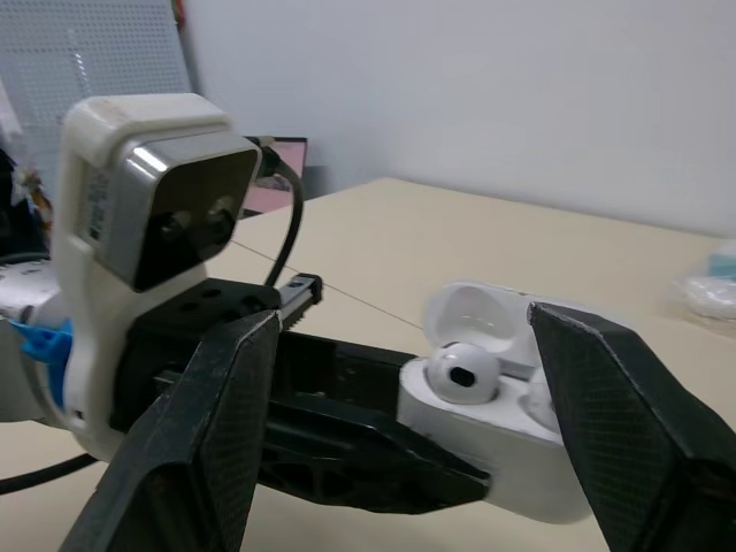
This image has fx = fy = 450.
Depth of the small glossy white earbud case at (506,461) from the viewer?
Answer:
9.9cm
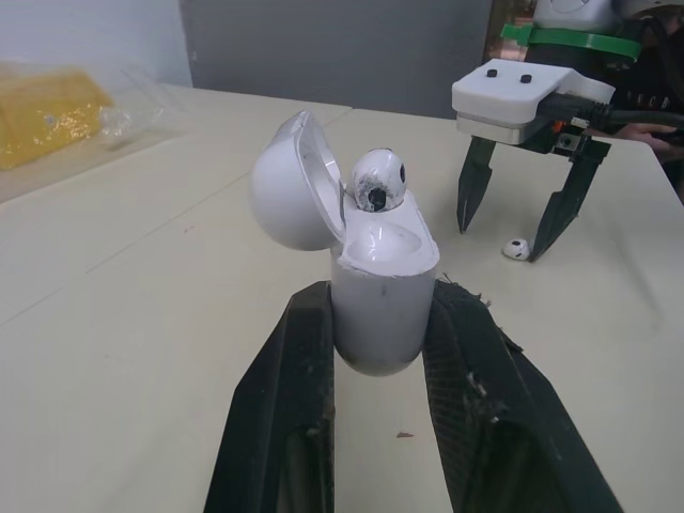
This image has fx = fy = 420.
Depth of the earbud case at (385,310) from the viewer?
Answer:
7.6cm
